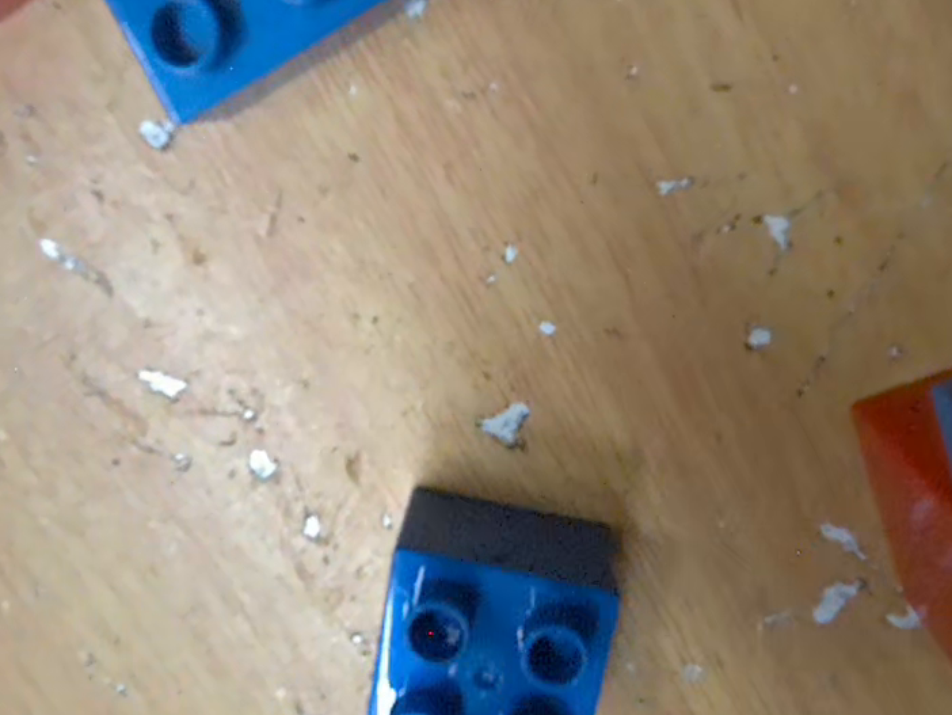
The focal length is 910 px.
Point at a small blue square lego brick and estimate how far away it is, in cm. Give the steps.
Pixel: (506, 600)
Endpoints: (384, 624), (605, 669)
Size in the image = √((605 − 384)² + (669 − 624)²) = 226 px
Physical size ≈ 3.1 cm
Depth = focal length × physical size / size in the image = 910 × 3.1 / 226 = 12.5 cm
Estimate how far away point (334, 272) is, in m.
0.135
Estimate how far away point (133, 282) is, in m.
0.137
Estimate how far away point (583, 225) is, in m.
0.131
